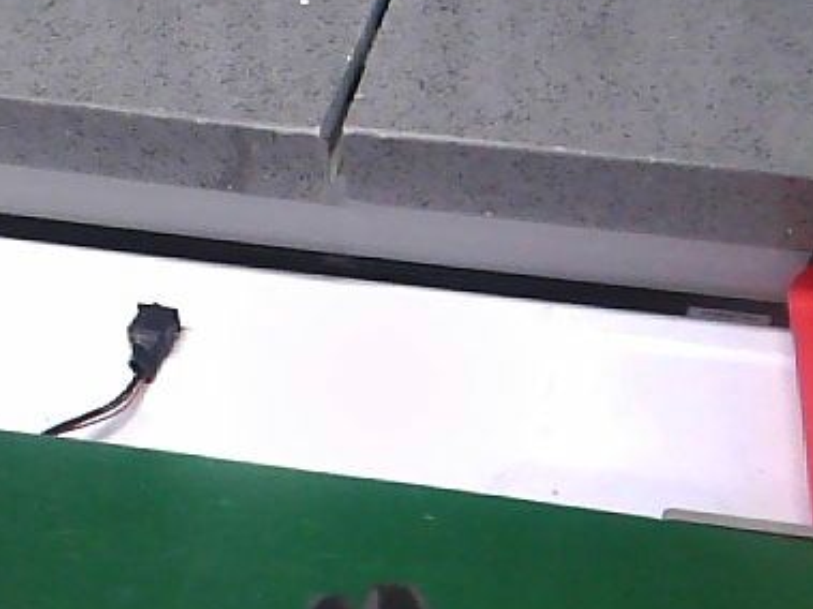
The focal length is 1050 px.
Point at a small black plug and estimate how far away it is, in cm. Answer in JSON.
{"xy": [153, 335], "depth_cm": 50.6}
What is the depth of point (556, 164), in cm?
46.0
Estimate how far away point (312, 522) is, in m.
0.359
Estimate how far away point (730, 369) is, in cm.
49.6
